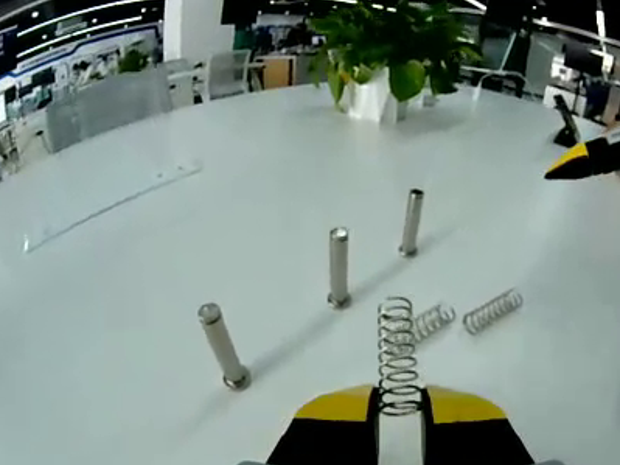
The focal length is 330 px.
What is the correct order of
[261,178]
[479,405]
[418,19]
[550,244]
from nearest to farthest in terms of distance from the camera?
[479,405] → [550,244] → [261,178] → [418,19]

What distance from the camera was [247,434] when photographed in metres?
0.149

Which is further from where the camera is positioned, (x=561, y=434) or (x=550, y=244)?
(x=550, y=244)

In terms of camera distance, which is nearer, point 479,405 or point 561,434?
point 479,405

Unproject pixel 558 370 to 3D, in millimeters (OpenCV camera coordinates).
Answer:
(155, 91, 153)

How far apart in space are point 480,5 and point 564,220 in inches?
255.91

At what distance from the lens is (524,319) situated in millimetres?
196

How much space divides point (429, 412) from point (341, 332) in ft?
0.403

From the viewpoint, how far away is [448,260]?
0.862ft

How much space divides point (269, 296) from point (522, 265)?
22.0 cm

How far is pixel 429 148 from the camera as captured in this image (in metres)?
0.525

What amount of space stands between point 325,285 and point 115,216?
0.964ft

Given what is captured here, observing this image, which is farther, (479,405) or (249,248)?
(249,248)

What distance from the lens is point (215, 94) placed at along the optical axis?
2.877 m

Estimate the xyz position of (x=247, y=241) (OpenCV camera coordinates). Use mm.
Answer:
(-58, 8, 303)

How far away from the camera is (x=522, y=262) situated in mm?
252

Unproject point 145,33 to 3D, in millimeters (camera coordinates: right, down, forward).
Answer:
(-3138, -3405, 4507)

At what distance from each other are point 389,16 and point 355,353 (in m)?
0.609

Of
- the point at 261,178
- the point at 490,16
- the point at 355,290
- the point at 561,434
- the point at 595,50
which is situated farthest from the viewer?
the point at 595,50

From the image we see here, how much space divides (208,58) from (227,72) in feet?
0.807

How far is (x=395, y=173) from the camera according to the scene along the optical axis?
42.8cm

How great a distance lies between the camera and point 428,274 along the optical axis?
0.249 metres

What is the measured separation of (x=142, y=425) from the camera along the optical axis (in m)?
0.150
